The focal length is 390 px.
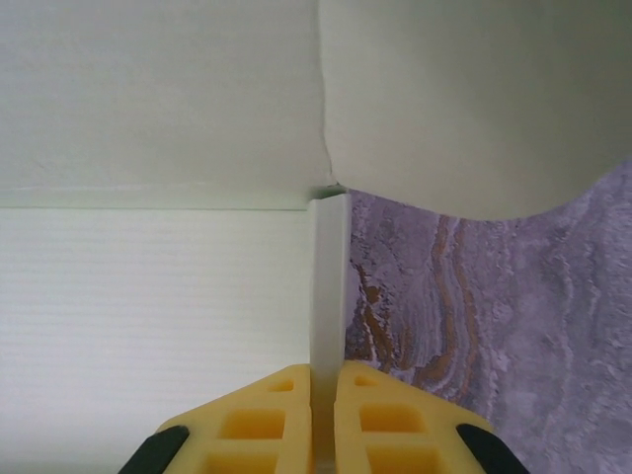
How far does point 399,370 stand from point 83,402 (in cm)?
10.2

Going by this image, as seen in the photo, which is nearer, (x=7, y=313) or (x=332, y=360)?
(x=332, y=360)

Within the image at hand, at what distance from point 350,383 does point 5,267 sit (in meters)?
0.120

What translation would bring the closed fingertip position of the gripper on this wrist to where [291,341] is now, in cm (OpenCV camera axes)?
(-0.9, -0.4, 2.2)

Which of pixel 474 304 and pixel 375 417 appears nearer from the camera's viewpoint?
pixel 375 417

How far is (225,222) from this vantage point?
0.379 feet

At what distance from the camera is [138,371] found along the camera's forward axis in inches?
4.72

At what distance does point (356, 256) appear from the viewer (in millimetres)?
127

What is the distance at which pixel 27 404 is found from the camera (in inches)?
5.06

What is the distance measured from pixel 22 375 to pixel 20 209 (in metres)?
0.055

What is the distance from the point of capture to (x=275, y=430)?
0.070 m

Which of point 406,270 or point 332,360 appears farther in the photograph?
point 406,270

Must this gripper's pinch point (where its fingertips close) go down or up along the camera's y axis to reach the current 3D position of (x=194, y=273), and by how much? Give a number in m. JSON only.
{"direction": "up", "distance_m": 0.025}

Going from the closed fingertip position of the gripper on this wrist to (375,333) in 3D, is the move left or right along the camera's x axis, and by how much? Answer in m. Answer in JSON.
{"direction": "right", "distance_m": 0.018}

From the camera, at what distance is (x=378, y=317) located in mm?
126

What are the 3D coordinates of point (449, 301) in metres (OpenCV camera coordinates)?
(0.043, 0.021, 0.124)

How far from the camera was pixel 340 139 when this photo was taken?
0.228 ft

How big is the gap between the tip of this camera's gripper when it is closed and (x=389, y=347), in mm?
39

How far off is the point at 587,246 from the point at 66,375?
171mm

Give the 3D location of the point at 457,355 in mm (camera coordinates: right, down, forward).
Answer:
(45, 38, 124)

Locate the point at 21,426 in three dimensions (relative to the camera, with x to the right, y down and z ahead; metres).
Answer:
(-0.102, 0.065, 0.131)

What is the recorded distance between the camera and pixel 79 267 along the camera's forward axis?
120 millimetres

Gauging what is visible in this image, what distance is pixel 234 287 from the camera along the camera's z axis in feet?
0.382

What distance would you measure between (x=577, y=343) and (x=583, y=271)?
0.075 feet

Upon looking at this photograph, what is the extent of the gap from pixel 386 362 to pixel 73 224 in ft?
0.357
